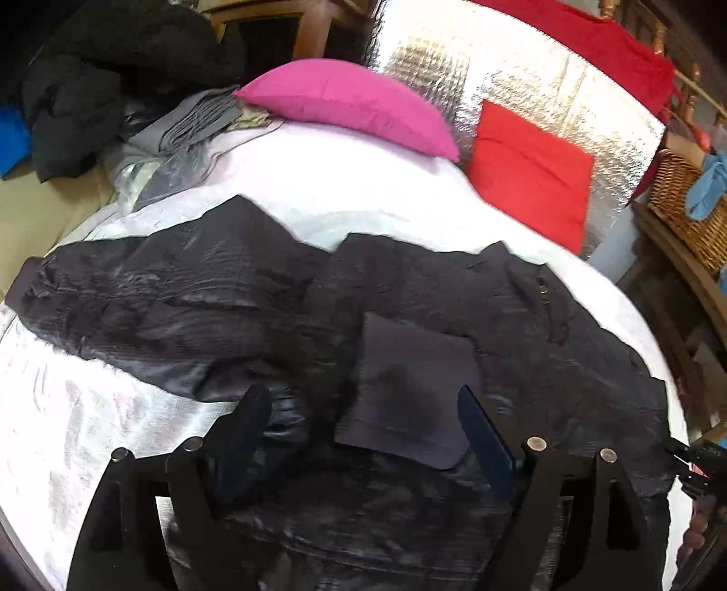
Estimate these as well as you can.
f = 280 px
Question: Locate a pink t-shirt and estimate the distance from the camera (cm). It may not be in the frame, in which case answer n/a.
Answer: n/a

Question: Can you tell how far pixel <500, 336> is from the camera, in cm?
Answer: That's 22.3 cm.

Question: Point to a red pillow. It may not be in the frame, in which case answer n/a.
Answer: <532, 173>

Question: Where in the image do you see a large black jacket, and how far from the camera (in cm)? It may not be in the frame, in which case answer n/a.
Answer: <191, 318>, 15.3 cm

Question: Can you tell me which is farther away, the pink pillow or pixel <168, 232>? It may not be in the frame, in which case answer n/a.
Answer: My answer is the pink pillow.

Question: Is pixel <467, 301> further away from the camera than pixel <199, 287>? True or false?
Answer: True.

